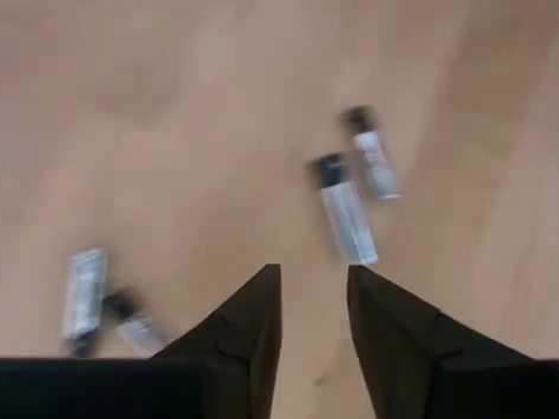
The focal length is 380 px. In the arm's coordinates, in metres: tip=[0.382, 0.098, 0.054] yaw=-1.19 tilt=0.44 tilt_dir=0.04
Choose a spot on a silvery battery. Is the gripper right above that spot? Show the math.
Silvery battery: pixel (352, 233)
Going straight down, the gripper lands at: (290, 268)
Gap right in the image ≈ 0.024 m
Gap up in the image ≈ 0.015 m
Image right, in the arm's axes = (cos(yaw), sin(yaw)) = (cos(-1.19), sin(-1.19)) = (0.372, -0.928)
Image up, in the arm's axes = (-sin(yaw), cos(yaw)) = (0.928, 0.372)
Move = gap right × image right + gap up × image up = 0.024 × (0.372, -0.928) + 0.015 × (0.928, 0.372) = (0.023, -0.017) m
New position = tip + move = (0.382, 0.098) + (0.023, -0.017) = (0.405, 0.081) m
Length of the move = √(0.023² + (-0.017)²) = 0.029 m
Lined up (within 0.02 m)? 0.029 ≥ 0.02, so no
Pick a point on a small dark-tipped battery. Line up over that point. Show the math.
Small dark-tipped battery: pixel (358, 117)
Going straight down, the gripper lands at: (290, 268)
Gap right in the image ≈ 0.029 m
Gap up in the image ≈ 0.066 m
Image right, in the arm's axes = (cos(yaw), sin(yaw)) = (cos(-1.19), sin(-1.19)) = (0.372, -0.928)
Image up, in the arm's axes = (-sin(yaw), cos(yaw)) = (0.928, 0.372)
Move = gap right × image right + gap up × image up = 0.029 × (0.372, -0.928) + 0.066 × (0.928, 0.372) = (0.072, -0.002) m
New position = tip + move = (0.382, 0.098) + (0.072, -0.002) = (0.454, 0.096) m
Length of the move = √(0.072² + (-0.002)²) = 0.072 m
Lined up before moving (within 0.02 m)? 0.072 ≥ 0.02, so no
